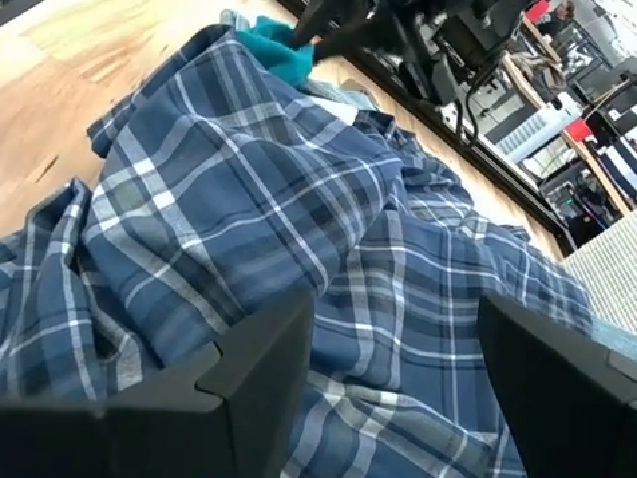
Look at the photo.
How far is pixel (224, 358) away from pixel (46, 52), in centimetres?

approximately 24.9 cm

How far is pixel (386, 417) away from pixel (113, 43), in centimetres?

approximately 28.1 cm

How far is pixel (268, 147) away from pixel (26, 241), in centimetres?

approximately 8.7 cm

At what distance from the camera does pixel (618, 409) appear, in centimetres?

approximately 5.6 cm

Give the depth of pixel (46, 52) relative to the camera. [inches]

approximately 9.6 in

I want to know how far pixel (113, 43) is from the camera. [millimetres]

approximately 285 mm

